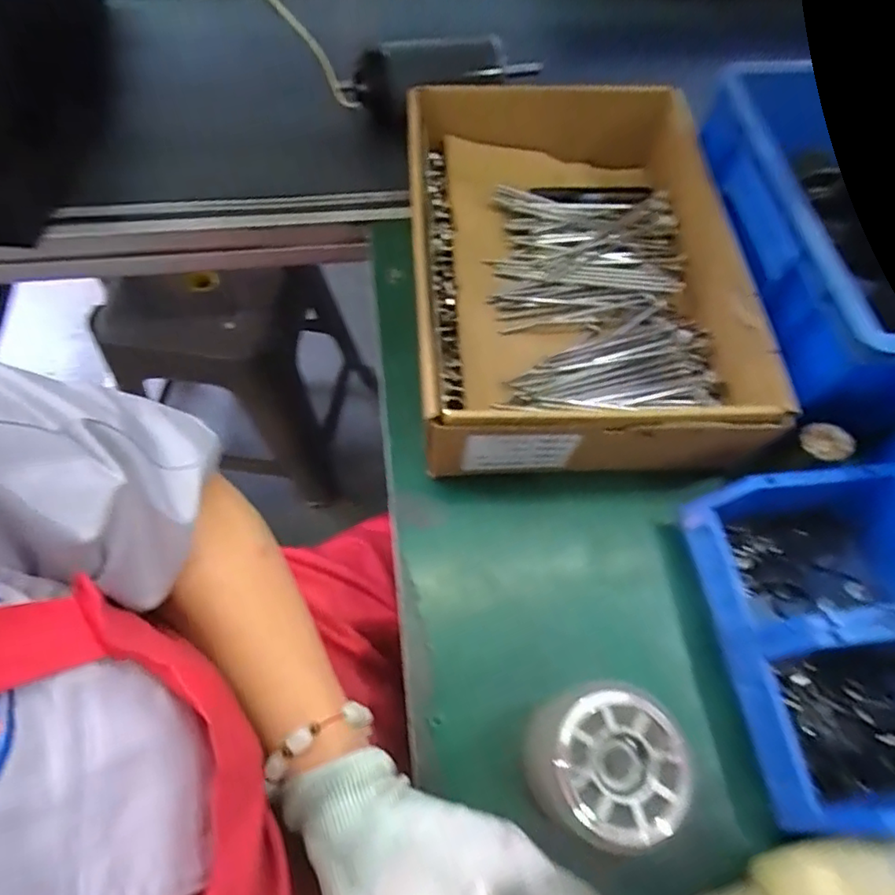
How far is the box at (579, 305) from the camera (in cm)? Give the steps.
Edge pixels: (420, 384), (792, 386)
Physical size ≈ 33.3 cm
Size in pixels = √((792 − 420)² + (386 − 384)²) = 372 px
Focal length ≈ 590 px
Distance from the camera = focal length × physical size / size in pixels = 590 × 33.3 / 372 = 52.8 cm
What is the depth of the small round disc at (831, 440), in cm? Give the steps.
Edge pixels: (799, 442), (856, 442)
Physical size ≈ 4.3 cm
Size in pixels = 856 − 799 = 57 px
Distance from the camera = focal length × physical size / size in pixels = 590 × 4.3 / 57 = 44.5 cm
